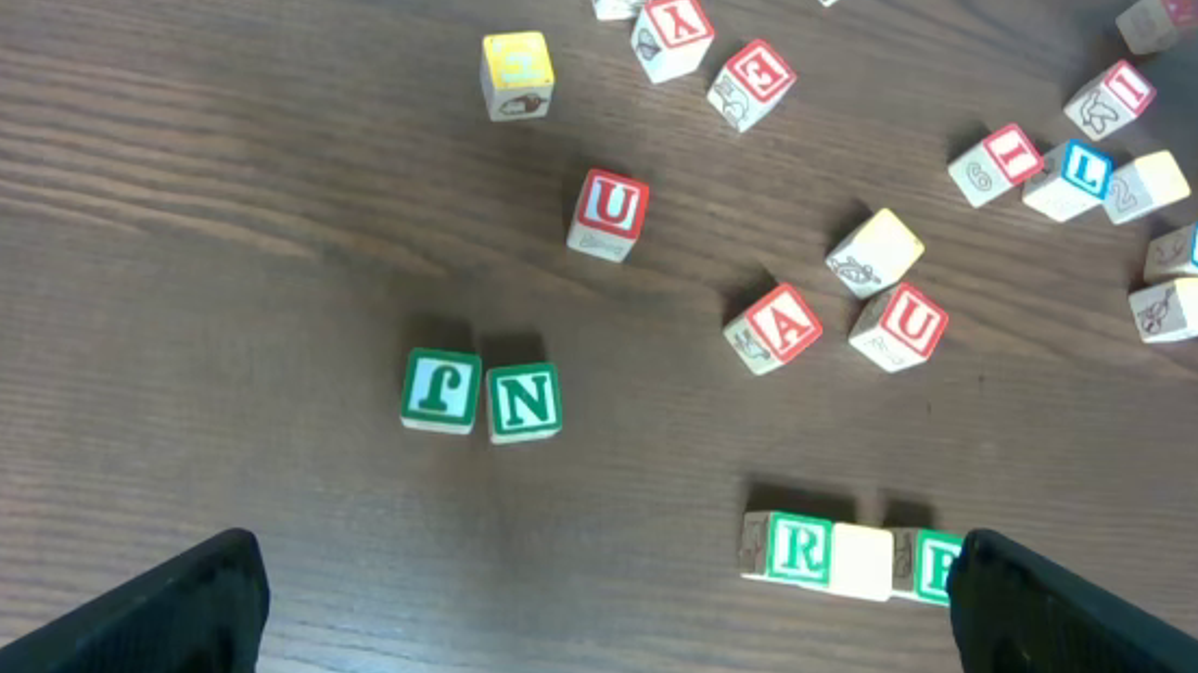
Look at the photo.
**Question:** Taking the top-left corner as the origin, which would have the maximum y pixel coordinate, the red-lettered cube @ (778, 328) or the skewed yellow cube @ (517, 68)?
**Answer:** the red-lettered cube

**Question:** If the red-lettered cube @ (778, 328) slides left in the image, does the sideways gap between it and the skewed yellow cube @ (517, 68) get smaller?
**Answer:** yes

**Question:** Would a robot be mistaken if it reported that the red-lettered cube @ (778, 328) appears right of the skewed yellow cube @ (517, 68) in the camera image?
**Answer:** no

**Question:** Working up from the photo's lower edge, would the red-lettered cube @ (778, 328) be met sooner than the skewed yellow cube @ (517, 68)?
**Answer:** yes

